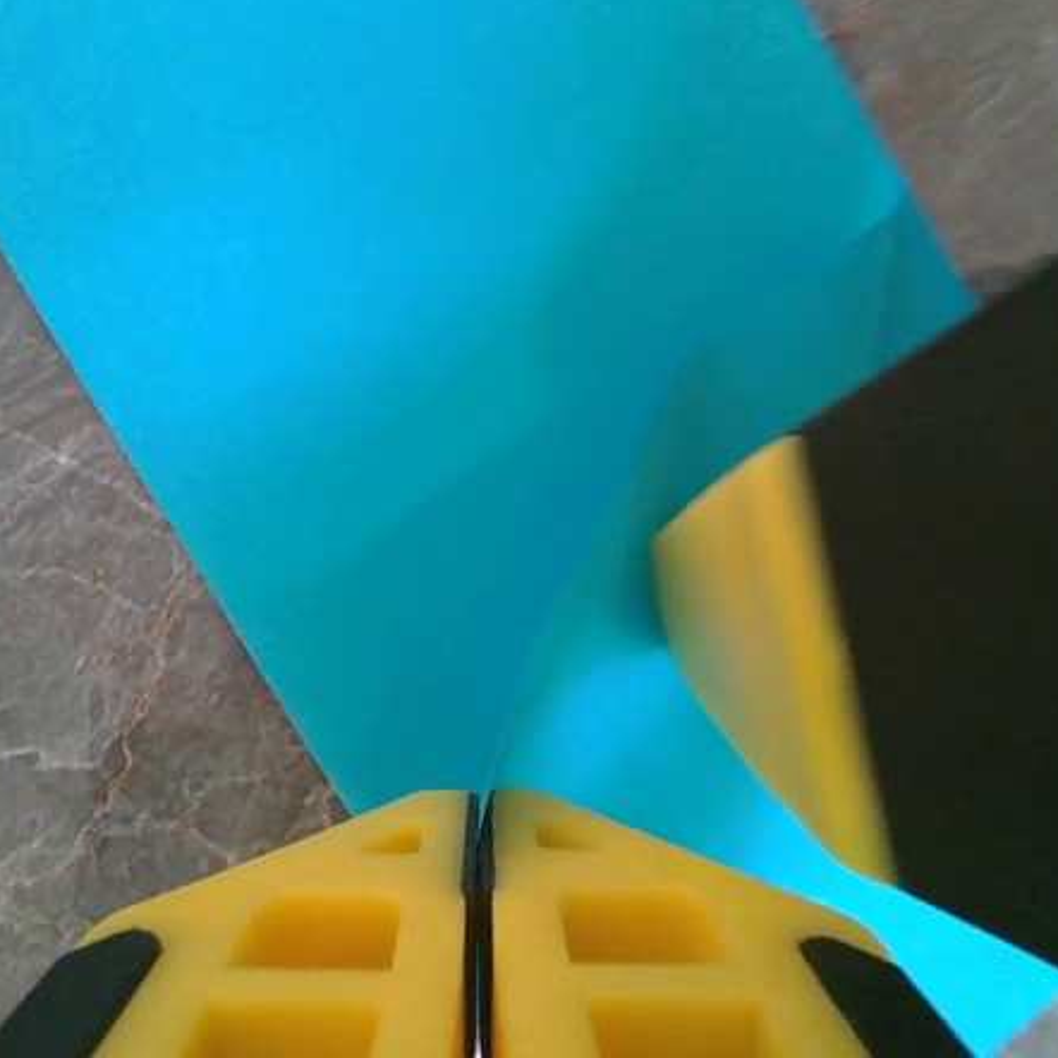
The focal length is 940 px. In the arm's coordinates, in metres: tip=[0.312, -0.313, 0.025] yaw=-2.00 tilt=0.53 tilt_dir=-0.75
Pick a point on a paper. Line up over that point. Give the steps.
Paper: pixel (436, 233)
Going straight down, the gripper lands at: (459, 802)
Error right in the image ≈ -0.002 m
Error up in the image ≈ 0.064 m
Image right, in the arm's axes = (cos(yaw), sin(yaw)) = (cos(-2.00), sin(-2.00)) = (-0.416, -0.909)
Image up, in the arm's axes = (-sin(yaw), cos(yaw)) = (0.909, -0.416)
Move = error right × image right + error up × image up = -0.002 × (-0.416, -0.909) + 0.064 × (0.909, -0.416) = (0.059, -0.025) m
Target = tip + move = (0.312, -0.313) + (0.059, -0.025) = (0.371, -0.338) m
Length of the move = √(0.059² + (-0.025)²) = 0.064 m
Lined up before moving (within 0.02 m)? 0.064 ≥ 0.02, so no
